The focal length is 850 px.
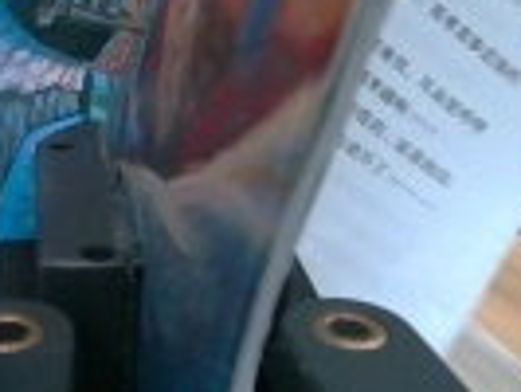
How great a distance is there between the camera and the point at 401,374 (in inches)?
2.88

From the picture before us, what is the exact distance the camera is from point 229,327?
7.6 centimetres

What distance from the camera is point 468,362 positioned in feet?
1.29

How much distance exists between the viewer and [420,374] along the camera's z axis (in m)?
0.07

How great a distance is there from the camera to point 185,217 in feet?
0.28

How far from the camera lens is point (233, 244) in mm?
77

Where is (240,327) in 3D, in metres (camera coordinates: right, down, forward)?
(-0.002, 0.011, 0.074)

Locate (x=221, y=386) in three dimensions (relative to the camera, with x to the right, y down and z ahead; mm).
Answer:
(-4, 16, 75)

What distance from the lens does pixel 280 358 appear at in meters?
0.08

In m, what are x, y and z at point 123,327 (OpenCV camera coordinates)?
(-0.014, 0.013, 0.087)

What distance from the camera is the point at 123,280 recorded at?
0.09 m

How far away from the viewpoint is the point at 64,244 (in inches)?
3.47
